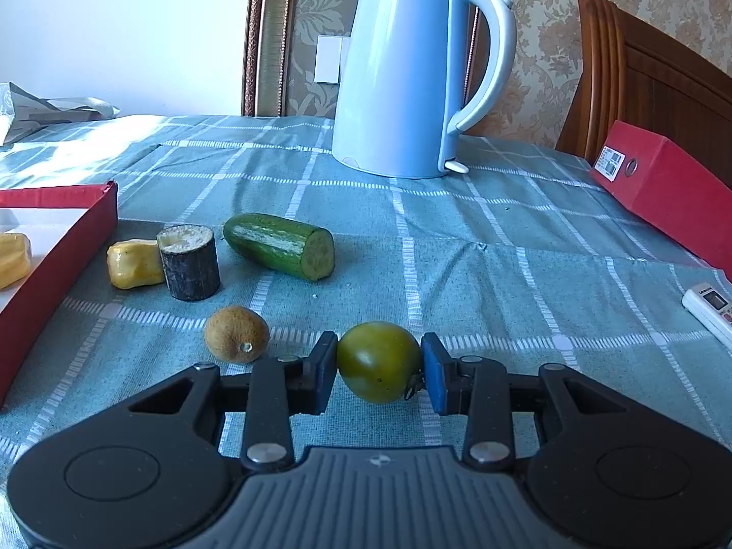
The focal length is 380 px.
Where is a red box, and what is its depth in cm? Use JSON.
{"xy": [687, 197], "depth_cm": 32.0}
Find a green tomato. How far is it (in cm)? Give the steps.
Location: (380, 362)
Opposite edges: (373, 321), (386, 404)
Span in the image = sqrt((386 - 373)**2 + (404 - 321)**2) = 84 px
Real span ~ 2.9 cm
Distance from the camera = focal length * real span / span in the image = 380 * 2.9 / 84 = 13.1 cm
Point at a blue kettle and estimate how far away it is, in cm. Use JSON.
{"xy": [408, 75], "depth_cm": 36.2}
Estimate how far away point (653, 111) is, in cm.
63.2
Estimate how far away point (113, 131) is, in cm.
48.4
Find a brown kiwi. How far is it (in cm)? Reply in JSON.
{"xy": [236, 334], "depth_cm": 15.8}
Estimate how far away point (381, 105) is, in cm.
38.0
